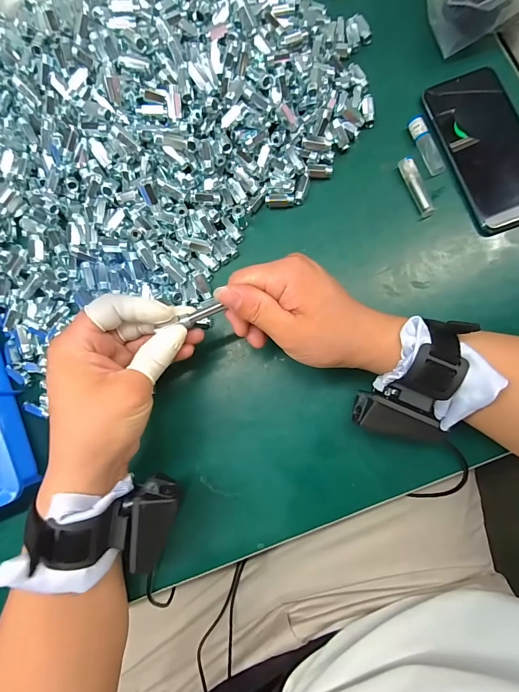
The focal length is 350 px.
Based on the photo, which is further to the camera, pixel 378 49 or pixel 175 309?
pixel 378 49

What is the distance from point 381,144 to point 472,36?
127mm

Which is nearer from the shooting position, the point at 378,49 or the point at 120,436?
the point at 120,436

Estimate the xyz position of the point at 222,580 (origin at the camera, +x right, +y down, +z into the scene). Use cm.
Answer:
(-4.7, 29.9, 44.1)

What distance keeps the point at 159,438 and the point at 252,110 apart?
1.019 feet

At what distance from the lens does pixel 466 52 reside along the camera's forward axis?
341 mm

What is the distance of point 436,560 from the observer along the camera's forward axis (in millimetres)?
397

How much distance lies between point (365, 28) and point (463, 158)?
0.165m

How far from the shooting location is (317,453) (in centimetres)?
30.3

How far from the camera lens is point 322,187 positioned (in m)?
0.338

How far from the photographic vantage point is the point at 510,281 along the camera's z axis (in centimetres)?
31.5

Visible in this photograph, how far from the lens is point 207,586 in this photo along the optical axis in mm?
440

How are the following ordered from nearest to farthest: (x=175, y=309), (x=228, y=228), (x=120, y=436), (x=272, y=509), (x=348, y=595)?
(x=120, y=436) → (x=175, y=309) → (x=272, y=509) → (x=228, y=228) → (x=348, y=595)

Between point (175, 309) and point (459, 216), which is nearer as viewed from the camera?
point (175, 309)

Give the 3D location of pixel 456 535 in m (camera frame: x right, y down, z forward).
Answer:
(0.223, 0.214, 0.393)

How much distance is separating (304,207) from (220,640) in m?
0.485

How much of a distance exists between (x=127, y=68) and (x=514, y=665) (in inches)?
21.20

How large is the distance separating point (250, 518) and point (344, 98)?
15.82 inches

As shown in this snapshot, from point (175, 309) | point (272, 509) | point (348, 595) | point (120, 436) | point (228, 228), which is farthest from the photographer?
point (348, 595)

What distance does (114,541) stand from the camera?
0.247 metres

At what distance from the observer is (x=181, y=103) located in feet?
0.993

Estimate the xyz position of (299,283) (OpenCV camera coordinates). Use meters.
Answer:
(0.027, -0.043, 0.240)

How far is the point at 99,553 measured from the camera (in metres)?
0.241
